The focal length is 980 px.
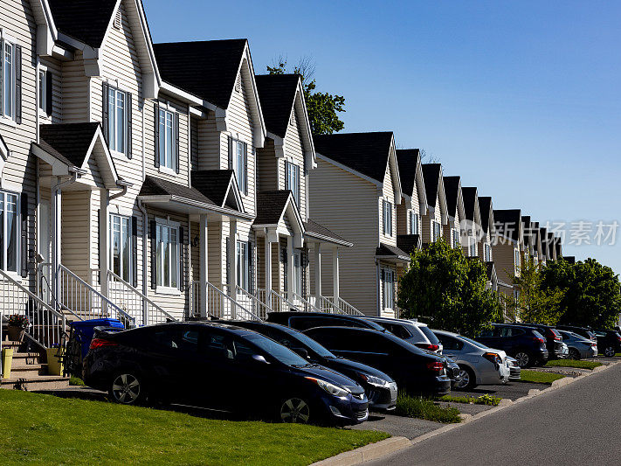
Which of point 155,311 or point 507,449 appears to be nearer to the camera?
point 507,449

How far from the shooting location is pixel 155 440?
42.6ft

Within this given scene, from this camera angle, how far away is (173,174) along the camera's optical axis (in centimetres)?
2812

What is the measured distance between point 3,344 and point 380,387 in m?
7.00

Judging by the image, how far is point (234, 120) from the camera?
105 feet

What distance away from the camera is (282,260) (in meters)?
36.4

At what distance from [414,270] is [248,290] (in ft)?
20.9

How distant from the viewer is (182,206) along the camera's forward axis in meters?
27.0

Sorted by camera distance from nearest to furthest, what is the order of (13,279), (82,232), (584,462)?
(584,462)
(13,279)
(82,232)

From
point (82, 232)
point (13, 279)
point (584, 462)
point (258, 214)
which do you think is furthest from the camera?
point (258, 214)

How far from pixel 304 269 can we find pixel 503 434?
74.2 ft

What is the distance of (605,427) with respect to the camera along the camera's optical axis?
17.7 meters

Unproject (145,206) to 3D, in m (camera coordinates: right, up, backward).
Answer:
(-4.42, 0.70, -26.23)

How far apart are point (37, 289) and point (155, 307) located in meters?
3.69

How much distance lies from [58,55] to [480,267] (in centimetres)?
1799

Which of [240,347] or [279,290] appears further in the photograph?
[279,290]

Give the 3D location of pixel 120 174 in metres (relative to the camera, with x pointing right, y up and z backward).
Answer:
(-4.78, 1.48, -24.68)

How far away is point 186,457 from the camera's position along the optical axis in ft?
39.5

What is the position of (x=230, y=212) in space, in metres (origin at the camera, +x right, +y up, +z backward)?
(-2.35, 0.59, -28.68)

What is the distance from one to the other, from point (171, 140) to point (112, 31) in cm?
458

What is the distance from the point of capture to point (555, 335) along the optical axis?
4018 centimetres

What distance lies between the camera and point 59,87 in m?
23.2

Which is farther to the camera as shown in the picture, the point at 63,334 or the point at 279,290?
the point at 279,290
